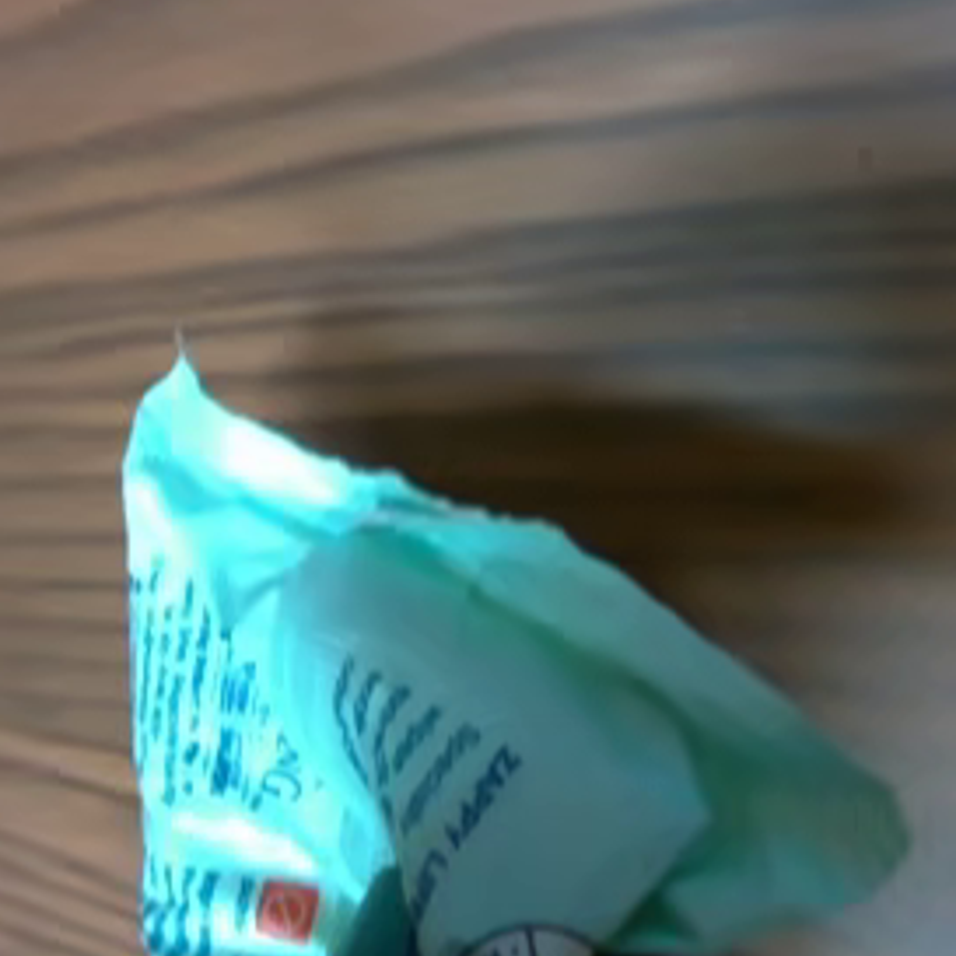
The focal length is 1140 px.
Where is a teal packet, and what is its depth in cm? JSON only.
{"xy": [432, 702], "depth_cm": 8.9}
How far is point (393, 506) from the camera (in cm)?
10.9
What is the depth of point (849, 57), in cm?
11.1
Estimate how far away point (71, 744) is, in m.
0.166
